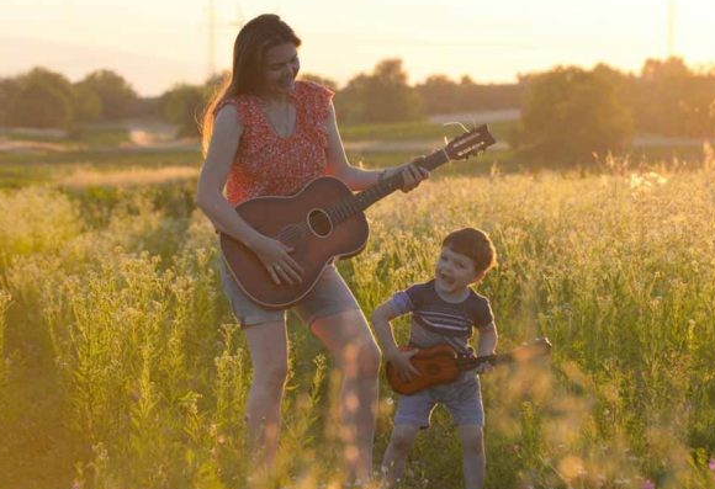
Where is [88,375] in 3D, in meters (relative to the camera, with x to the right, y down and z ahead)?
(-1.45, 0.70, 5.51)

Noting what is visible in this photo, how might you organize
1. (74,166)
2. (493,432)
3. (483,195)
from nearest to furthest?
(493,432)
(483,195)
(74,166)

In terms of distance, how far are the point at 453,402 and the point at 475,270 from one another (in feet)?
2.06

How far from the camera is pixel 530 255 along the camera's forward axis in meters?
7.68

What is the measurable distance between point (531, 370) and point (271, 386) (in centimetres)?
175

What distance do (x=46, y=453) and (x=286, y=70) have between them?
2.62 meters

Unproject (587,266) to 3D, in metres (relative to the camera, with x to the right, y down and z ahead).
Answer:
(1.36, 0.13, 6.02)

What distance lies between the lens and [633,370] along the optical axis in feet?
18.4

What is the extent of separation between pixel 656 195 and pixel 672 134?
46035 millimetres

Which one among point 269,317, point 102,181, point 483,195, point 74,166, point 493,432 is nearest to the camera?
point 269,317

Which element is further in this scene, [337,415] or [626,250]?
[626,250]

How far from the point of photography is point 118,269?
29.4ft

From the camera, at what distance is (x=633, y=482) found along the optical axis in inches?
158

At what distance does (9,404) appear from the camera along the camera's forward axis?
5.84 m

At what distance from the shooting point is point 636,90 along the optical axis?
6381 cm

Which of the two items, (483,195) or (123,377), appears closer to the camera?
(123,377)

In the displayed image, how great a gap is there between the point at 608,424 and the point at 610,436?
0.30 feet

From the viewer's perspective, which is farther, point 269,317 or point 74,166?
point 74,166

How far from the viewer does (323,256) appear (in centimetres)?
437

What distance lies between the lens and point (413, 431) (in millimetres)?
4619

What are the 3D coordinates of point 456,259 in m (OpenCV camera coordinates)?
(0.43, 0.06, 4.44)

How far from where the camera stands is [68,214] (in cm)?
1419

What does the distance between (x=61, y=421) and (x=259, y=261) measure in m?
2.19
